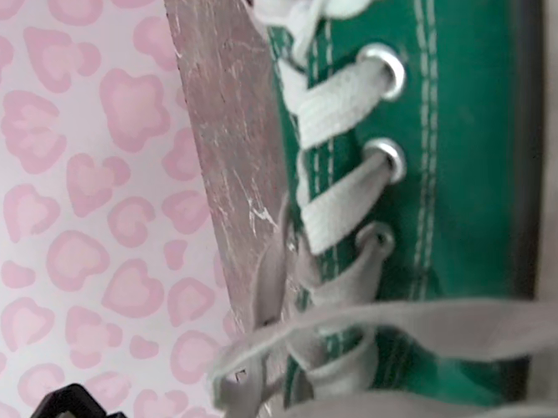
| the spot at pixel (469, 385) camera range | 3.9 inches |
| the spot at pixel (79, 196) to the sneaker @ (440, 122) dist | 25.3 inches |
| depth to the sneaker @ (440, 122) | 3.5 inches |
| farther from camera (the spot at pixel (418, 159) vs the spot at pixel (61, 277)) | the spot at pixel (61, 277) |
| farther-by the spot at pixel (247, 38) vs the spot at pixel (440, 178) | 8.4 inches |
